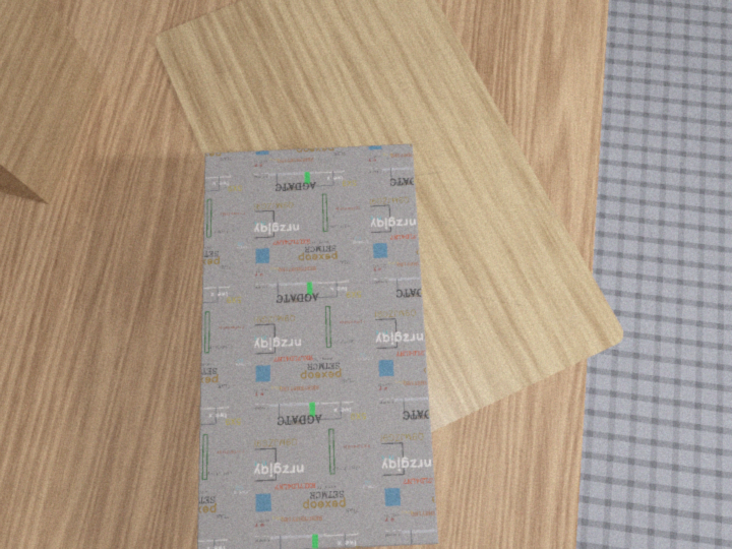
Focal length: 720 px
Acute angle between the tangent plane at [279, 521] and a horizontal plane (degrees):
0
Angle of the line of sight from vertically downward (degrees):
16
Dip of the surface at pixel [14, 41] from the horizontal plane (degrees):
0
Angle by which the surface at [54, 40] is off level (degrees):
90
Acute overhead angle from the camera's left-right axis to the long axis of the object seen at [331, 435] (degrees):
88
